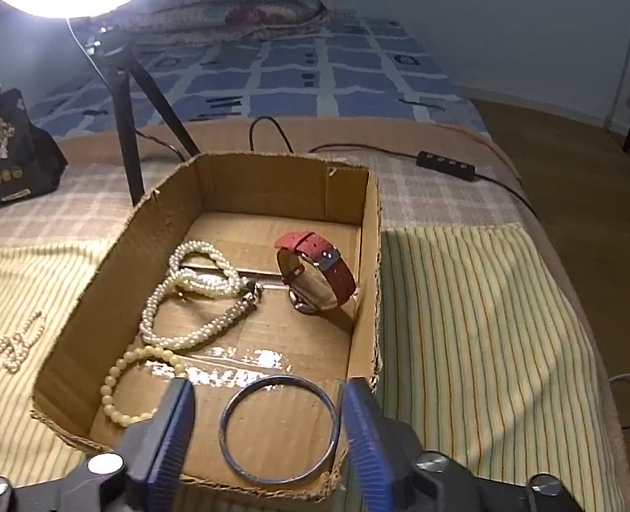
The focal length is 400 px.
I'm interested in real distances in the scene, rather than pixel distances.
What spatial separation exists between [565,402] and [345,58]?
84.1 cm

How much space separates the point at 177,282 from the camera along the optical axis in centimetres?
29.6

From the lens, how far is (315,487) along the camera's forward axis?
19.1 cm

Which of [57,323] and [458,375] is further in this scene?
[57,323]

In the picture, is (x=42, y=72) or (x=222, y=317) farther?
(x=42, y=72)

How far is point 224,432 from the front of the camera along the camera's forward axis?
0.213 meters

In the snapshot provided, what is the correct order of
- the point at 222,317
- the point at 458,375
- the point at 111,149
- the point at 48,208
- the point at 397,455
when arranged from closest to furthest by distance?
the point at 397,455 → the point at 458,375 → the point at 222,317 → the point at 48,208 → the point at 111,149

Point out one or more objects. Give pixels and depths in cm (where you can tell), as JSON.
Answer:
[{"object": "cardboard box", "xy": [212, 192], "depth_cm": 36.2}, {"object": "bangle", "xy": [278, 431]}]

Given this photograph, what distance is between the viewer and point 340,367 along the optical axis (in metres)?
0.253

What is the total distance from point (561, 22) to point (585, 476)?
1.792 m

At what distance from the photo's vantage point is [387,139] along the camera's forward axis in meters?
0.494

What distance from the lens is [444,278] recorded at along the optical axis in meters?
0.311

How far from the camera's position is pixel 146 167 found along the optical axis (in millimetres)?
453

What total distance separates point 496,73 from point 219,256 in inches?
65.15

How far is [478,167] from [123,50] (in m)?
0.418

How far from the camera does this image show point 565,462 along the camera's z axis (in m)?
0.199

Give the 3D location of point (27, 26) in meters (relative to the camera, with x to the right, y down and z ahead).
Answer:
(-0.714, -0.626, 0.699)

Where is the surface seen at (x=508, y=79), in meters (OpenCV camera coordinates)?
(0.865, -0.778, 1.475)
